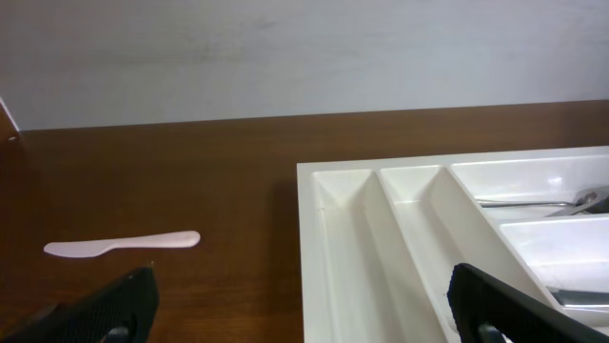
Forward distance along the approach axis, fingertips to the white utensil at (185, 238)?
Estimated 20.3 cm.

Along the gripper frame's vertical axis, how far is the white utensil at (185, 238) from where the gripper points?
You'd move 14.4 cm down.

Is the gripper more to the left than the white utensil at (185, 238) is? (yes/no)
No

